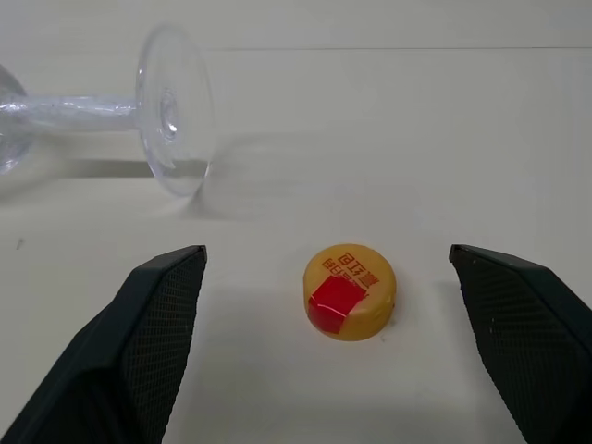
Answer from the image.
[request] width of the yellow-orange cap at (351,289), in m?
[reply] About 0.027 m
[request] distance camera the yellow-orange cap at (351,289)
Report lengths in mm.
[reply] About 107 mm
